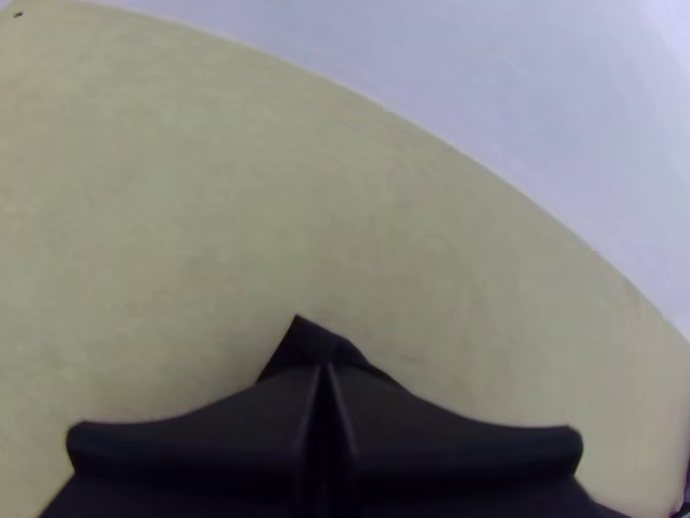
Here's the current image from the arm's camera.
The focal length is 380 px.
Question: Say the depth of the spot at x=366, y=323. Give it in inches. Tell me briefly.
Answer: The spot at x=366, y=323 is at a depth of 6.2 in.

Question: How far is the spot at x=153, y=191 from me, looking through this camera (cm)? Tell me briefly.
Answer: The estimated depth of the spot at x=153, y=191 from the camera is 13.9 cm.

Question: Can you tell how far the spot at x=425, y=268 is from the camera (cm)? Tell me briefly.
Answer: Seen from the camera, the spot at x=425, y=268 lies at a depth of 18.3 cm.

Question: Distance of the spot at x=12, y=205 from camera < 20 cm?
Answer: yes

